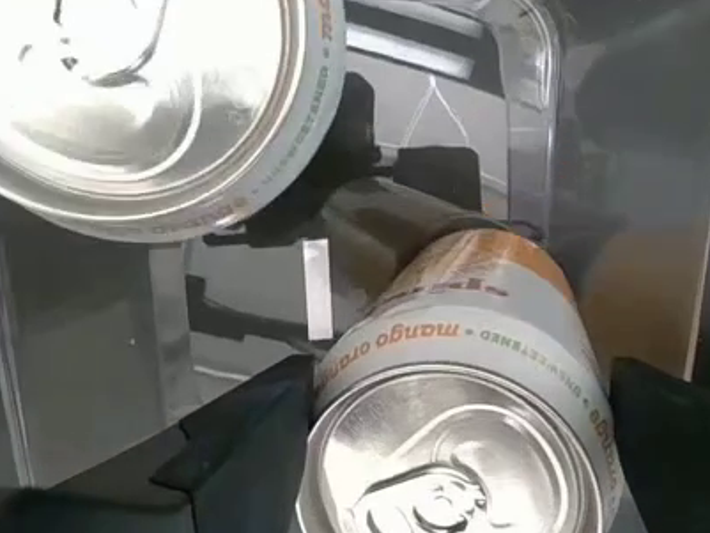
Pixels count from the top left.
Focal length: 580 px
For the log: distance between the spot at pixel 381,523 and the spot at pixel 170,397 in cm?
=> 15.1 cm.
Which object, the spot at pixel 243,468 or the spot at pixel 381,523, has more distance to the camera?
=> The spot at pixel 381,523.
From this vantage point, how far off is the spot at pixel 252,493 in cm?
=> 7.4 cm.
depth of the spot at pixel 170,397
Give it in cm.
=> 22.9 cm.
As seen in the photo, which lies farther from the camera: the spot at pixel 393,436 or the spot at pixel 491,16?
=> The spot at pixel 491,16.
